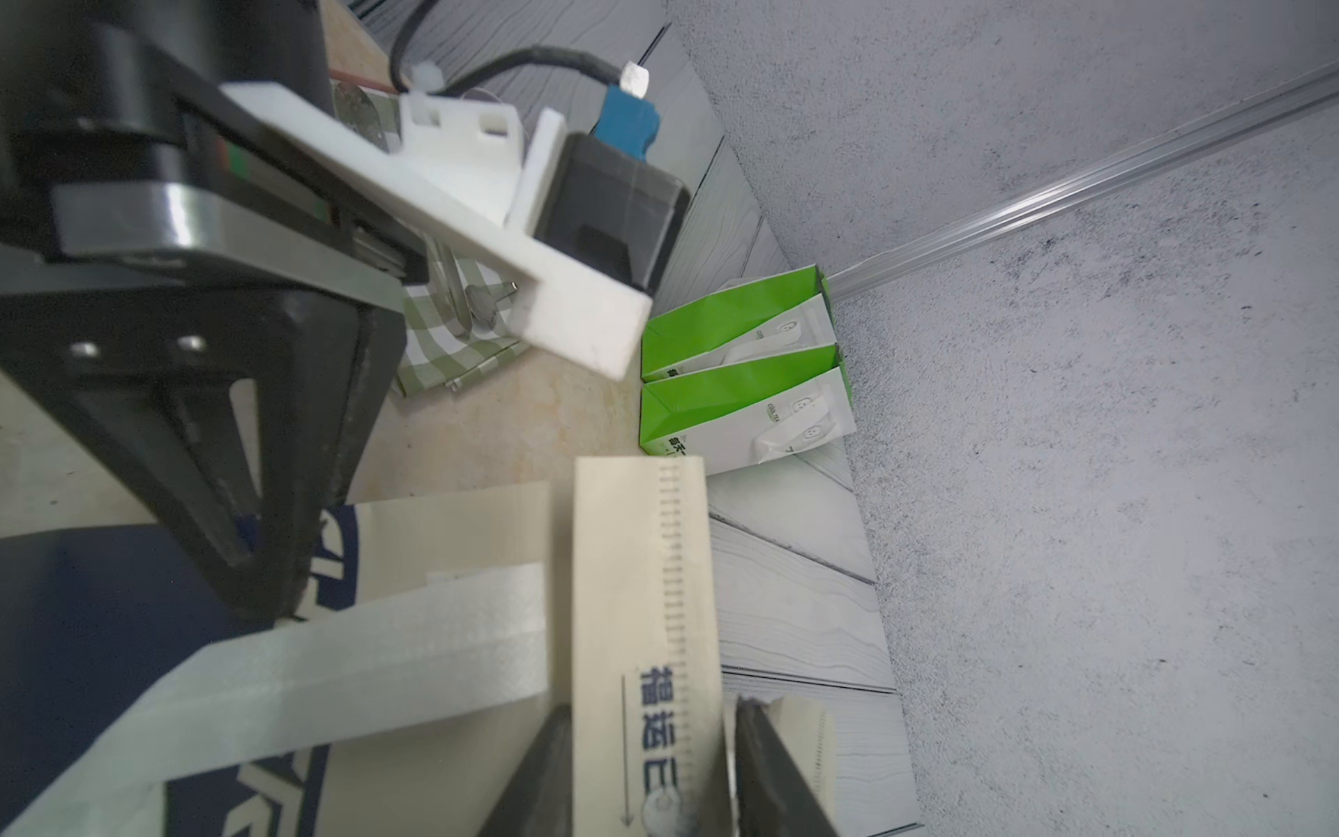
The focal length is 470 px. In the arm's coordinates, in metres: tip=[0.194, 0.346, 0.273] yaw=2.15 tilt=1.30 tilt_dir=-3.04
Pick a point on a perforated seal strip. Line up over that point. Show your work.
Perforated seal strip: at (673, 559)
Going straight down, the gripper lands at: (663, 713)
Offset right in the image ~ -0.015 m (measured in the arm's xy plane; from this camera angle, the point appears right of the landing spot)
Offset up in the image ~ 0.023 m
Image right, in the arm's axes = (cos(yaw), sin(yaw)) = (cos(2.15), sin(2.15)) = (-0.547, 0.837)
Image up, in the arm's axes = (-sin(yaw), cos(yaw)) = (-0.837, -0.547)
Move = offset right * image right + offset up * image up = -0.015 * (-0.547, 0.837) + 0.023 * (-0.837, -0.547) = (-0.011, -0.025) m
Goal = tip + move = (0.194, 0.346) + (-0.011, -0.025) = (0.183, 0.321) m
Length of the move = sqrt((-0.011)**2 + (-0.025)**2) = 0.027 m
Lined up before the move (within 0.02 m)? 0.027 >= 0.02, so no
